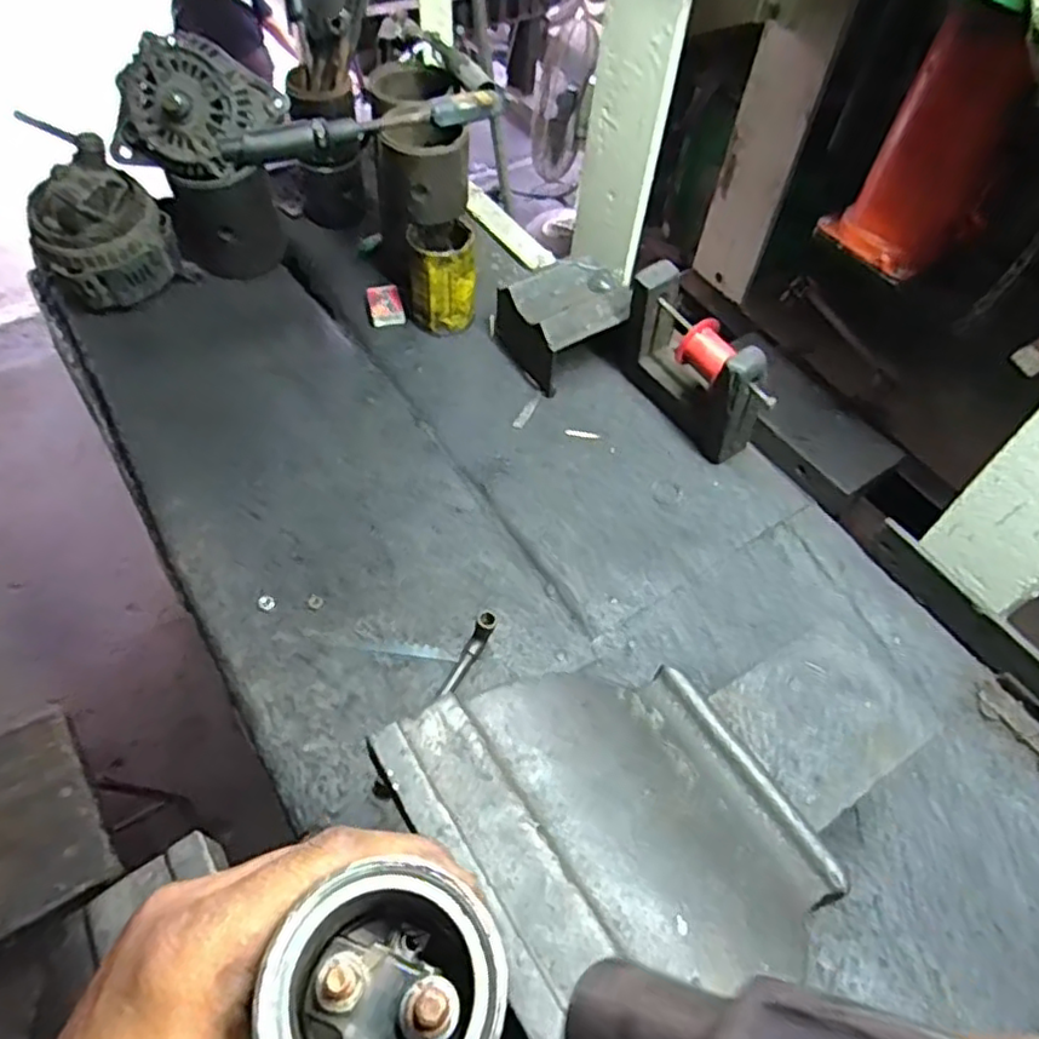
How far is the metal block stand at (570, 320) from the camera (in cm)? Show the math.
Edge pixels: (605, 269), (513, 361)
Physical size ≈ 14.9 cm
Size in pixels = sqrt((605 - 513)^2 + (361 - 269)^2) = 130 px
Focal length ≈ 740 px
Depth = focal length * physical size / size in pixels = 740 * 14.9 / 130 = 84.8 cm
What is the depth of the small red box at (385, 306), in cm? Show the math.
Edge pixels: (382, 285), (388, 327)
Physical size ≈ 5.1 cm
Size in pixels = sqrt((388 - 382)^2 + (327 - 285)^2) = 42 px
Depth = focal length * physical size / size in pixels = 740 * 5.1 / 42 = 89.9 cm
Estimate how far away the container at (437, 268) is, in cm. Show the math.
Edge pixels: (441, 228), (447, 335)
Physical size ≈ 12.5 cm
Size in pixels = sqrt((447 - 441)^2 + (335 - 228)^2) = 107 px
Depth = focal length * physical size / size in pixels = 740 * 12.5 / 107 = 86.4 cm
